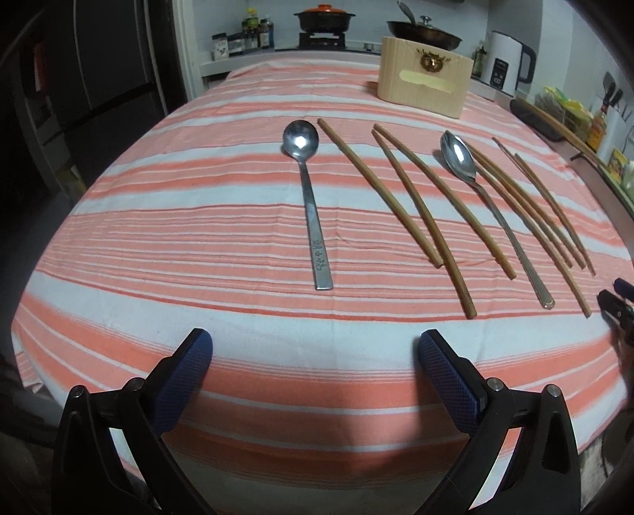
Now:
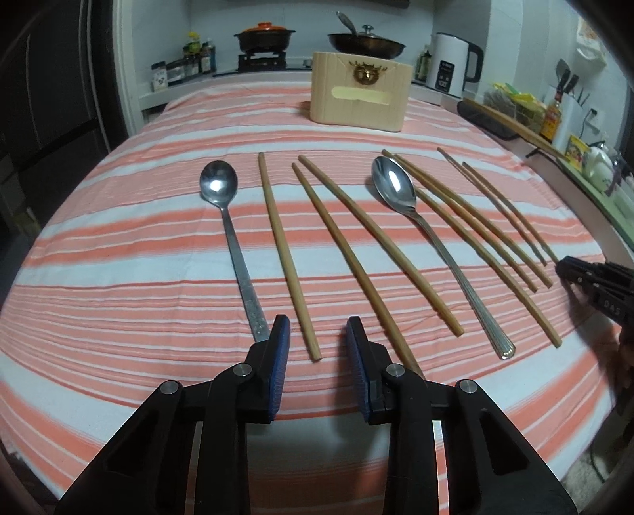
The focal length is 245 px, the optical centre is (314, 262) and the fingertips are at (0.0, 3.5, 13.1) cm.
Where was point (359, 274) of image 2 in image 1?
[427, 217]
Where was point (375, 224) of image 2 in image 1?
[444, 183]
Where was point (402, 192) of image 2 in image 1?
[465, 165]
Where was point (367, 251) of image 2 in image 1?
[437, 202]
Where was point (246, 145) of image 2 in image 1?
[323, 111]
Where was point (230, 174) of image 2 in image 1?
[312, 132]
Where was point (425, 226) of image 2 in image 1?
[484, 194]
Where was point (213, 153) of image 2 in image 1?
[293, 113]
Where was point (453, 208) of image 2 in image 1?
[506, 187]
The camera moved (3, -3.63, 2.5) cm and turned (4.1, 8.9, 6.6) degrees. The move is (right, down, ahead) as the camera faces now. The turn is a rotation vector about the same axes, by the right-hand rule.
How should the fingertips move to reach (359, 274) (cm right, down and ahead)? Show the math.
In image 1: (427, 217)
Lens distortion: too large to triangulate
Depth ≈ 15.0 cm
Right of the camera = (x - centre x) * depth / focal length = (359 - 314) * 15.0 / 245 = 2.8 cm
Down from the camera = (y - centre y) * depth / focal length = (274 - 262) * 15.0 / 245 = 0.7 cm
Offset = (right, down, depth) - fingertips = (2.8, 0.7, 15.0) - (0.0, 3.5, 13.1) = (2.8, -2.8, 1.9) cm
Is that point where the fingertips would close? no
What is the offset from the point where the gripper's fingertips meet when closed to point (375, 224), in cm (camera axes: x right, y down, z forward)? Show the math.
In image 1: (444, 183)
Lens distortion: too large to triangulate
Depth ≈ 17.9 cm
Right of the camera = (x - centre x) * depth / focal length = (375 - 314) * 17.9 / 245 = 4.5 cm
Down from the camera = (y - centre y) * depth / focal length = (224 - 262) * 17.9 / 245 = -2.8 cm
Offset = (right, down, depth) - fingertips = (4.5, -2.8, 17.9) - (0.0, 3.5, 13.1) = (4.5, -6.3, 4.8) cm
Is that point where the fingertips would close? no
